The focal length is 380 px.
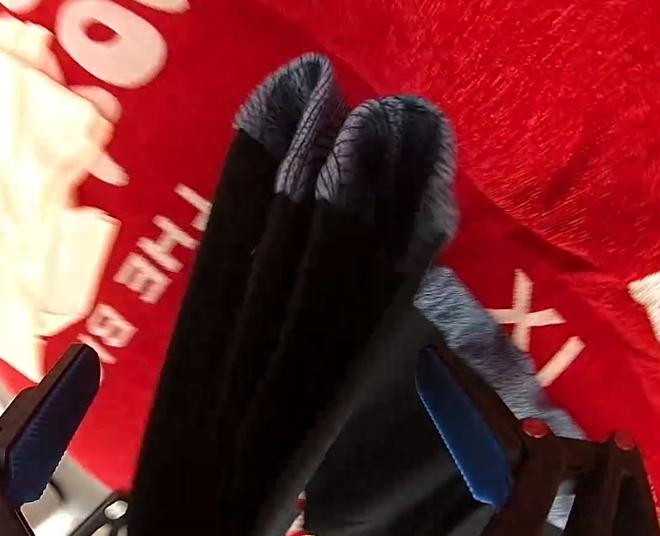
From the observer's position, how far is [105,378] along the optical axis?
0.279 meters

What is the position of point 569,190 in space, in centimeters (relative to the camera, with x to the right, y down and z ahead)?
(11.6, -3.3, 15.2)

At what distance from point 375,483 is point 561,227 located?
0.228m

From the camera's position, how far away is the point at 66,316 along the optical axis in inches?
10.42

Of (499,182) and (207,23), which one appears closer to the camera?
(499,182)

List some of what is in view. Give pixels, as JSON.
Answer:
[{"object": "pants", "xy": [266, 311]}]

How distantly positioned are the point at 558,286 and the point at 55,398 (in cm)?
32.0

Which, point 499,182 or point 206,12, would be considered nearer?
point 499,182

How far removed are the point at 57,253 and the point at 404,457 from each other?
0.325 meters

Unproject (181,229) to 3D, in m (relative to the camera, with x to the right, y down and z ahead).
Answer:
(-0.107, -0.028, 0.258)

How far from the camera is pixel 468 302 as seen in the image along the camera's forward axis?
25.6cm

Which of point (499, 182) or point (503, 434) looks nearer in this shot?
point (503, 434)

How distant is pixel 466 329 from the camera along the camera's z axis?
0.831 feet

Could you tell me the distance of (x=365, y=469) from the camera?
0.890 ft

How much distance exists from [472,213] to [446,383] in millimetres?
197

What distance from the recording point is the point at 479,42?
0.122 m

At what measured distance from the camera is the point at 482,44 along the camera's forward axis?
122 mm

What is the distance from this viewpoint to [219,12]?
0.235 metres
